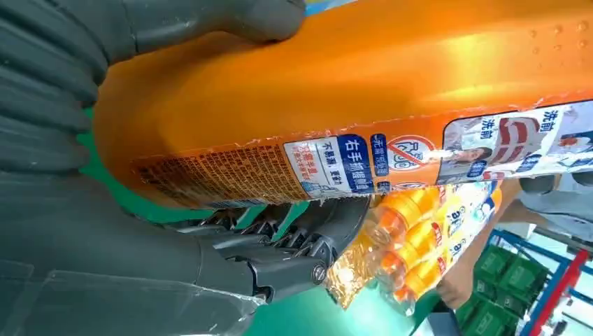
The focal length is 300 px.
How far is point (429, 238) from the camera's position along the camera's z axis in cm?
44.0

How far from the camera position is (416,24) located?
0.09m

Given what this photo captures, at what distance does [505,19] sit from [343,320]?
1.701 ft

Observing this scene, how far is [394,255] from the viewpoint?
1.415 ft

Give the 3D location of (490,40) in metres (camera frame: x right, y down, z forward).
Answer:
(0.054, -0.036, 0.083)

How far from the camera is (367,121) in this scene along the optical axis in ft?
0.32

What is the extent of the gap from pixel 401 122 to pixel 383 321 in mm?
632

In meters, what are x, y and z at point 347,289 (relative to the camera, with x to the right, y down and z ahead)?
(0.079, 0.185, 0.467)

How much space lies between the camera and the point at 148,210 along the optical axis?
0.25 meters

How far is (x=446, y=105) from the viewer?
3.59 inches

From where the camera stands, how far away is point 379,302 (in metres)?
0.57

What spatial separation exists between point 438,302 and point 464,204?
0.46 meters

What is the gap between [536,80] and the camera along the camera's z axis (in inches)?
3.38

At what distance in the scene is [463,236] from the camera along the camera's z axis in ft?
1.64

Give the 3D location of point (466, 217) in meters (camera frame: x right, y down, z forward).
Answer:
(0.269, 0.076, 0.478)
